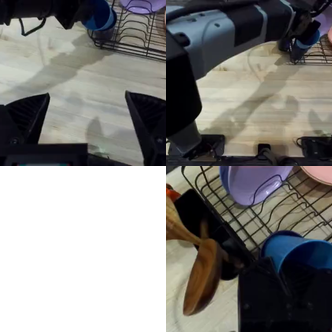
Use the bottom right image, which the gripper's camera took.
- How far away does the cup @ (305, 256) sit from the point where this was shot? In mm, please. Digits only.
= 253
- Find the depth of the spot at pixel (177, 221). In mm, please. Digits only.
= 211
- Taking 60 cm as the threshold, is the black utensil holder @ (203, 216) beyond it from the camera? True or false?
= False
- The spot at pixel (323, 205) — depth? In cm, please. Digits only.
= 40.7
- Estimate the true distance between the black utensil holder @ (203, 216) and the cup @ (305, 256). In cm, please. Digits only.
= 18.0
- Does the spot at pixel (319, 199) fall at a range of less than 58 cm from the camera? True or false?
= True
